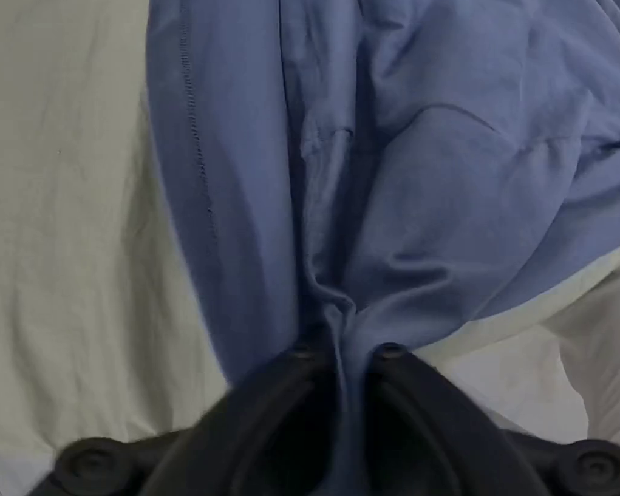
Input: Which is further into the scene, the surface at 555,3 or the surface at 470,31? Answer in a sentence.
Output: It's the surface at 555,3.
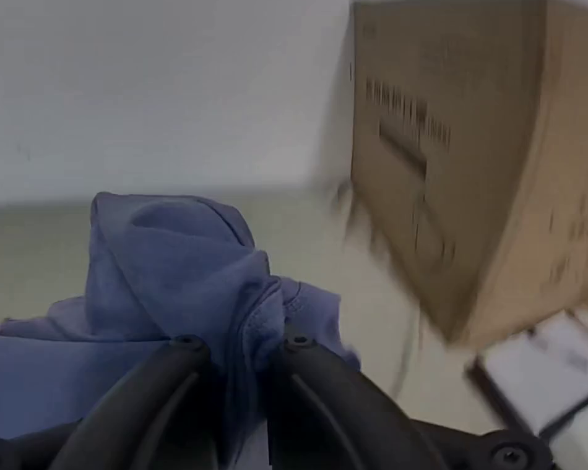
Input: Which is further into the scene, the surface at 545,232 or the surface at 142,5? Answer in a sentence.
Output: It's the surface at 142,5.
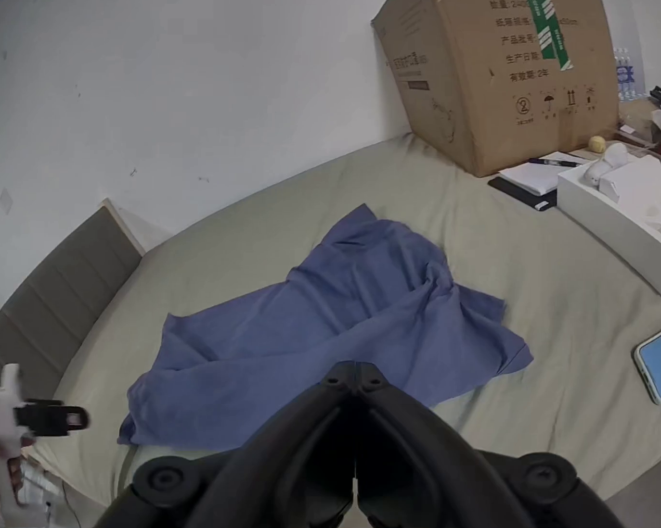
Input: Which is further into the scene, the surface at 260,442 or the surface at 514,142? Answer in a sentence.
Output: It's the surface at 514,142.
